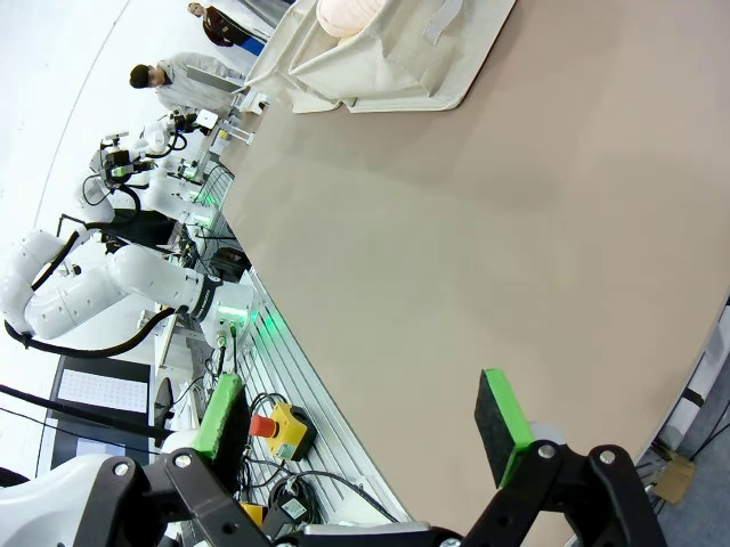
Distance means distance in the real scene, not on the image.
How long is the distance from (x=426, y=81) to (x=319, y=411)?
0.543m

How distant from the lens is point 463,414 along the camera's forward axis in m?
0.279

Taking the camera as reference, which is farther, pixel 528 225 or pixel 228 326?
pixel 228 326

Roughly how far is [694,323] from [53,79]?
5.451m

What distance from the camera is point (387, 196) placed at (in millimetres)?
452

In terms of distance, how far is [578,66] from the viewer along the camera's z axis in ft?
0.924

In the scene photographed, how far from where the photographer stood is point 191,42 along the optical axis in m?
4.091

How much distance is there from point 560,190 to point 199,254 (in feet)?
6.699

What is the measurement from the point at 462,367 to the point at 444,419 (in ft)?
0.136

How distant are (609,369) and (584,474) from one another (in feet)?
0.448

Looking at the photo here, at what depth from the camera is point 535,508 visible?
8.1cm

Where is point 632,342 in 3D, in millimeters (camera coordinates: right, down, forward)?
(151, 35, 199)

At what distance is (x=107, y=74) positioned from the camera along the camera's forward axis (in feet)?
12.105

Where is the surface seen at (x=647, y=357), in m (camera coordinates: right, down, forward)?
(0.155, 0.042, 0.189)

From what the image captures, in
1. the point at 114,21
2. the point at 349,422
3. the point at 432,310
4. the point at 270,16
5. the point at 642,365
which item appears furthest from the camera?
the point at 114,21

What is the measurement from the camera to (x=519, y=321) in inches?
10.56

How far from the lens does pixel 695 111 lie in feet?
0.627

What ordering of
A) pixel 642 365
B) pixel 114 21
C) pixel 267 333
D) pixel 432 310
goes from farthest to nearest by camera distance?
pixel 114 21
pixel 267 333
pixel 432 310
pixel 642 365

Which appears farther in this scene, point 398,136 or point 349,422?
point 398,136

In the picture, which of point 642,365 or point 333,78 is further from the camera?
point 333,78

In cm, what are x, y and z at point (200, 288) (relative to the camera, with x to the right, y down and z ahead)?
(-42.5, 2.0, 99.8)

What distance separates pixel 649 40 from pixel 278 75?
0.556 m

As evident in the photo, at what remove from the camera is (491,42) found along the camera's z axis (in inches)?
14.75
